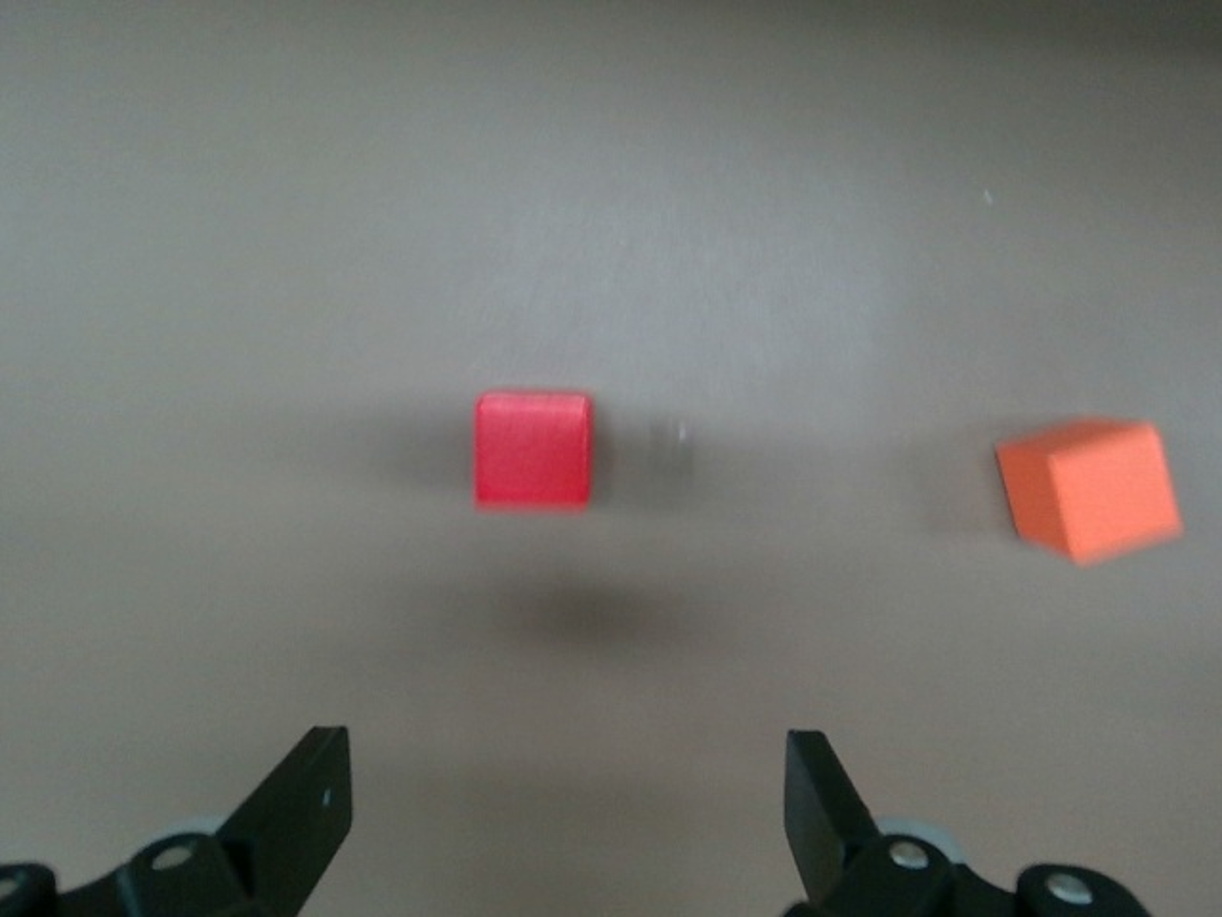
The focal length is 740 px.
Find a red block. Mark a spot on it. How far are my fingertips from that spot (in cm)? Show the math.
Where the fingertips would meet: pixel (570, 746), depth ≈ 16.4 cm
Red block: pixel (531, 434), depth ≈ 33.3 cm
Forward = object depth − fingertip depth = 33.3 − 16.4 = 16.9 cm
Right of the fingertips ≈ -2.8 cm
Down from the fingertips ≈ -7.7 cm
Total distance = √(forward² + right² + down²) = √(16.9² + (-2.8)² + (-7.7)²) = 18.8 cm
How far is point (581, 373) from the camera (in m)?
0.358
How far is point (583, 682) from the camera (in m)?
0.383
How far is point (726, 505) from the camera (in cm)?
36.9
